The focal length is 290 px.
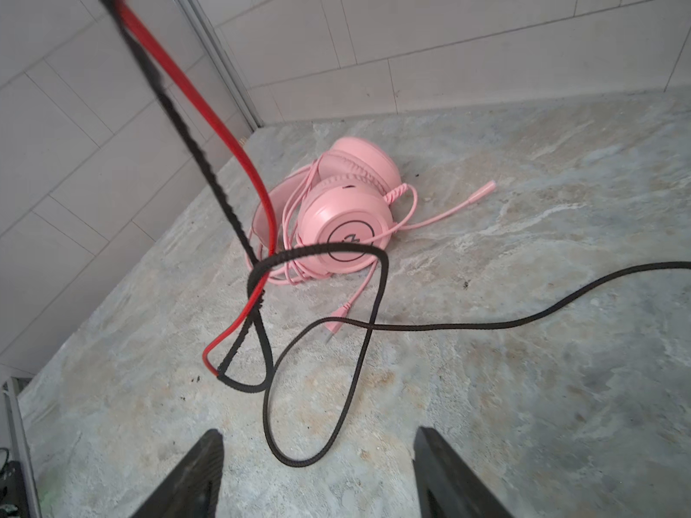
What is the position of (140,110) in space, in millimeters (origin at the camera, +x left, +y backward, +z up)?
(425, -580, 285)

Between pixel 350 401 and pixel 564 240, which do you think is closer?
pixel 350 401

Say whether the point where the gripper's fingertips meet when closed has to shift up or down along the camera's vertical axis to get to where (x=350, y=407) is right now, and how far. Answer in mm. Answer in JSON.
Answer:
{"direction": "down", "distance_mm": 71}

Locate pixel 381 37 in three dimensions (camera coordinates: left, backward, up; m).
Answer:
(-0.053, -0.489, 0.324)

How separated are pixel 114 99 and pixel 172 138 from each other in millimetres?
117

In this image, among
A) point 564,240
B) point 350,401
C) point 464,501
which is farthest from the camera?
point 564,240

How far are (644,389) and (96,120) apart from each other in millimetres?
812

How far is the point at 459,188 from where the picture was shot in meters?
0.375

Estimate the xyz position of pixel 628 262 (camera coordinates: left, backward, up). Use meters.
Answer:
(-0.228, -0.262, -0.004)

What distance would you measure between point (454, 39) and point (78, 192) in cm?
68.5

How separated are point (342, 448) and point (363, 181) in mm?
233

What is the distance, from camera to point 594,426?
204 mm

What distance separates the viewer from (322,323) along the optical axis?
319 mm

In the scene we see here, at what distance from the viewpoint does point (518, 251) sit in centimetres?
29.9

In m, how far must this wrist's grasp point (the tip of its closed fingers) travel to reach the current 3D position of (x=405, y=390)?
0.182

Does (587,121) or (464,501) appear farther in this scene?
(587,121)

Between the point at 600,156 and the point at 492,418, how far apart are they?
0.281m

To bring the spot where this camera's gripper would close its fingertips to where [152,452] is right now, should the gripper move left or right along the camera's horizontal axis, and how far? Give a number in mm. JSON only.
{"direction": "left", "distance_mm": 208}

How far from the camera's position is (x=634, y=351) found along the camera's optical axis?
0.733ft

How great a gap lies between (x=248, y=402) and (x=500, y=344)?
248 millimetres

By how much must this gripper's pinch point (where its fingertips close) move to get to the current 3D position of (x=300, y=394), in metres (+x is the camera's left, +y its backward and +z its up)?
(0.035, -0.191, -0.071)

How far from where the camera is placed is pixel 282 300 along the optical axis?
365mm

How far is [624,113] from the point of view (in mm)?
358

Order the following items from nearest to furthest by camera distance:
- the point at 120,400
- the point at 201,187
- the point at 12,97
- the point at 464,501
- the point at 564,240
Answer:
the point at 464,501
the point at 564,240
the point at 120,400
the point at 12,97
the point at 201,187

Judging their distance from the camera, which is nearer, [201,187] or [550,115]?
[550,115]

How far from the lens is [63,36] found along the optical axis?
0.478 meters

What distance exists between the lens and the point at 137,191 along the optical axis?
0.597 m
